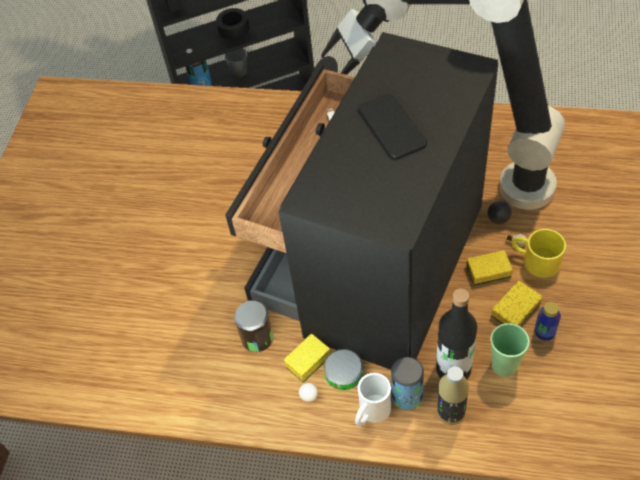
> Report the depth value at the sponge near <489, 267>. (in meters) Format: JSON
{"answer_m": 1.99}
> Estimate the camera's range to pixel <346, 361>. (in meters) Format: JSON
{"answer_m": 1.88}
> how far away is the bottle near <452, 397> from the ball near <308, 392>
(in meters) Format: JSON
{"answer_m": 0.31}
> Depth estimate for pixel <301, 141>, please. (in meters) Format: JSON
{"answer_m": 1.90}
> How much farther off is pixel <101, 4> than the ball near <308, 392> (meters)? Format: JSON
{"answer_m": 2.09}
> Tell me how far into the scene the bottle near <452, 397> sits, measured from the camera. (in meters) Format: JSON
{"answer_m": 1.71}
